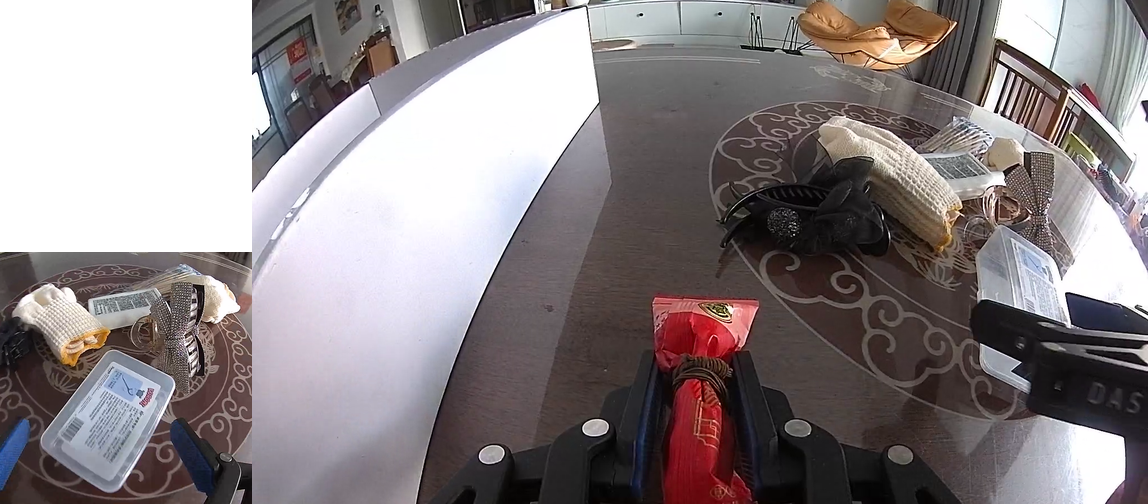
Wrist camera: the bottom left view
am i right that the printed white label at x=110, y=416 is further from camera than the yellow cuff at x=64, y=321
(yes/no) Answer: no
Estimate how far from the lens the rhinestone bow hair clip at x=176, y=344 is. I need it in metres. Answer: roughly 0.131 m
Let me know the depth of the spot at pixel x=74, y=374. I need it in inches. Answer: roughly 6.2 in
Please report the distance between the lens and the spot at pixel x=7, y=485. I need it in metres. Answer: roughly 0.100 m
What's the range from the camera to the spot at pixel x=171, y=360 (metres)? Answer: roughly 0.140 m
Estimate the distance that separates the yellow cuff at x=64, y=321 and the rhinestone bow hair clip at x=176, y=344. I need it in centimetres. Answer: roughly 9.7 cm
